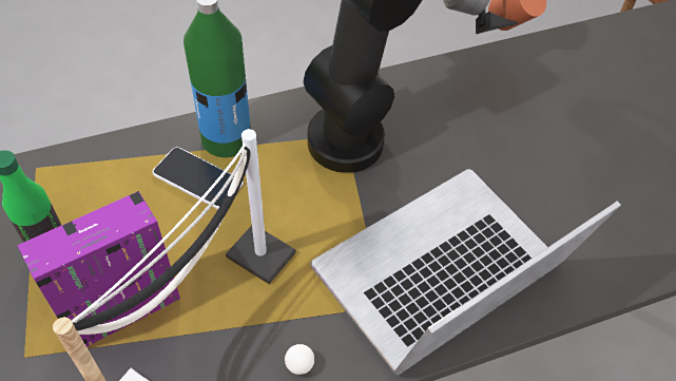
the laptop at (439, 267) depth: 1.21 metres
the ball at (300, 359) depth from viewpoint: 1.08 metres
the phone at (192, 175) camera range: 1.30 metres
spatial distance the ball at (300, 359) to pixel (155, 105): 1.57 metres
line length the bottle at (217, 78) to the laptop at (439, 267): 0.45 metres
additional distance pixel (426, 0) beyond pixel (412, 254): 1.58 metres
